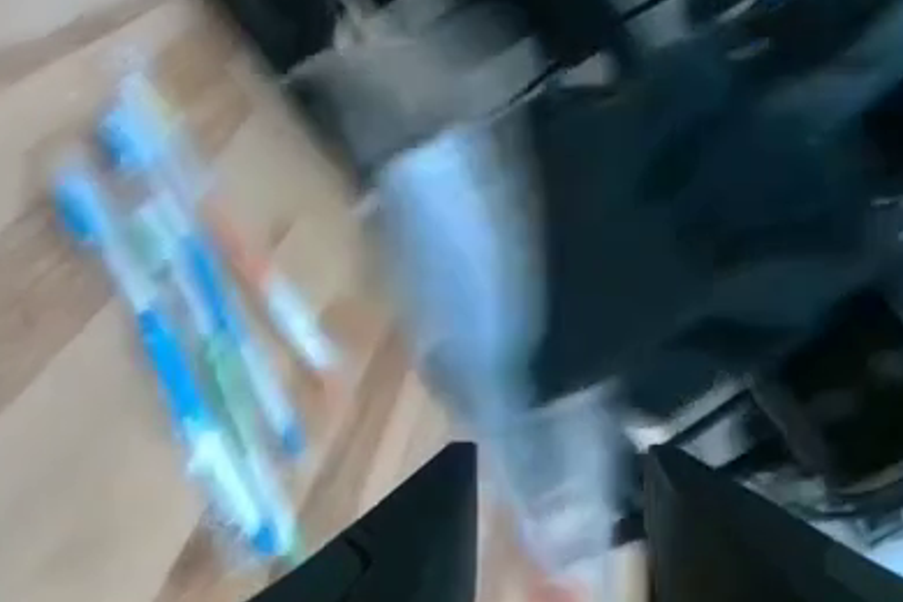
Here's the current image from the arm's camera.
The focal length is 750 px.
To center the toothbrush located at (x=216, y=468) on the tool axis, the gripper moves 13 cm left and 12 cm down.
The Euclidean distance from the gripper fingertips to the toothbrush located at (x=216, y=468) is 27 cm.
